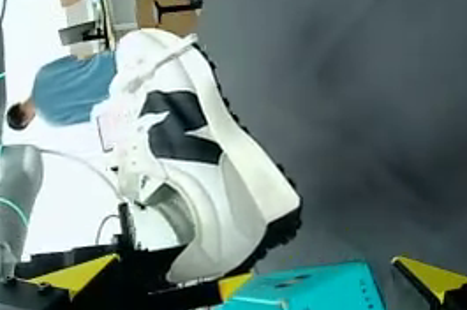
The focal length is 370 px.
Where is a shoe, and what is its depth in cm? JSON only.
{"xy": [187, 162], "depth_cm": 30.7}
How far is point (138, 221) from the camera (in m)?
0.308
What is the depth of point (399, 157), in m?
0.440
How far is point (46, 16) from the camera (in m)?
3.511
